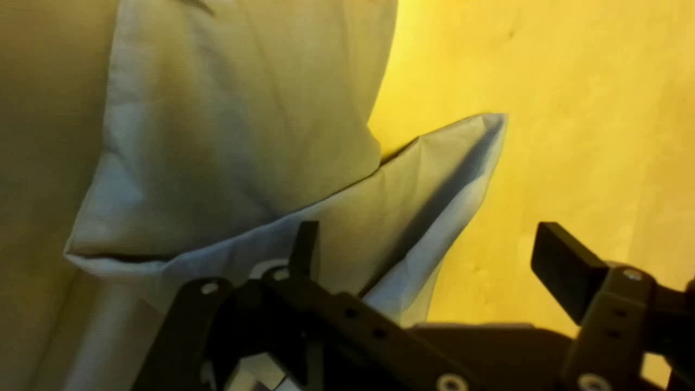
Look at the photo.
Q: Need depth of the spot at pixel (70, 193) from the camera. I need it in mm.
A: 174 mm.
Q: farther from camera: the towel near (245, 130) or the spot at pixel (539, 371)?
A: The towel near (245, 130).
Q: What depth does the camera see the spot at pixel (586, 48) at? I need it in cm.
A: 23.0 cm.
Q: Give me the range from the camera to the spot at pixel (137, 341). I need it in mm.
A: 205 mm.
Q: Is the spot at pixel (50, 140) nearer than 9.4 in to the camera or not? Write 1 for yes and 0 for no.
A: 1
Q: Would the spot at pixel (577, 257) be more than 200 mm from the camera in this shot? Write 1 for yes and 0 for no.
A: 0
